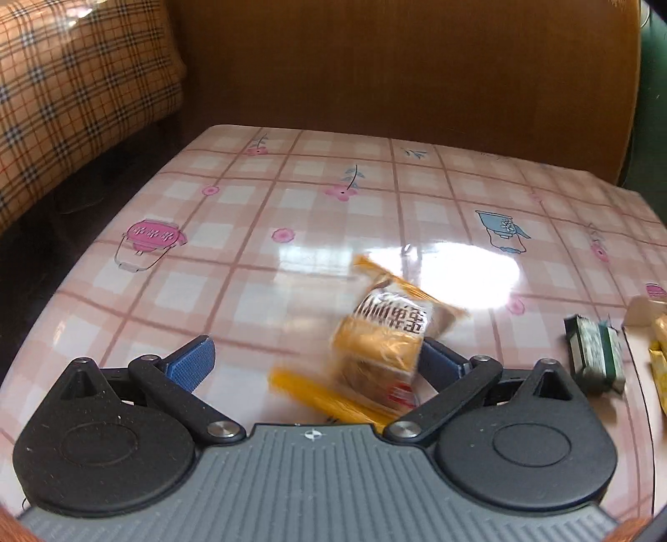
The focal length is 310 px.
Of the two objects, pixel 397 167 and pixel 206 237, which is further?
pixel 397 167

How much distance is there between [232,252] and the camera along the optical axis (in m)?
0.264

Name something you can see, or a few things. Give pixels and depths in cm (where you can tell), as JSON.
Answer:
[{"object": "brown wooden board", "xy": [396, 62]}, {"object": "plaid sofa", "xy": [62, 104]}, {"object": "orange snack packet", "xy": [379, 341]}, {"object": "pink checked tablecloth", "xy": [259, 217], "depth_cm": 30.0}, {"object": "green-and-white packet", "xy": [596, 358]}]

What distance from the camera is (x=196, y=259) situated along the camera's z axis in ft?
0.846

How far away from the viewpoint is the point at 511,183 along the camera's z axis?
1.228 feet

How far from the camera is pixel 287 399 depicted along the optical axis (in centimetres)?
17.3

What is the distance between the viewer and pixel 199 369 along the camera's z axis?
118mm

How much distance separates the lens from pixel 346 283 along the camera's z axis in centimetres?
23.9

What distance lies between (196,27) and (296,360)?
3.372 feet

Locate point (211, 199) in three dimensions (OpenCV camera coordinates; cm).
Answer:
(-12.9, -7.7, 32.6)

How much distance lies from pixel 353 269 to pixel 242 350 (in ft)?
0.354

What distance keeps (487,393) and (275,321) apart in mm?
157

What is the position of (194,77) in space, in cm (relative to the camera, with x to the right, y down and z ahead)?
(-41.4, -60.4, 78.2)

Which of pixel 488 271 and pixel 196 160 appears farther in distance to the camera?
pixel 196 160

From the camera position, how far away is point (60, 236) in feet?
2.352

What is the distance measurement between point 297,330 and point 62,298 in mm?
235

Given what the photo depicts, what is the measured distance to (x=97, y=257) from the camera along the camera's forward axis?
0.259 metres

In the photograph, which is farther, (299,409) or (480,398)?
(299,409)
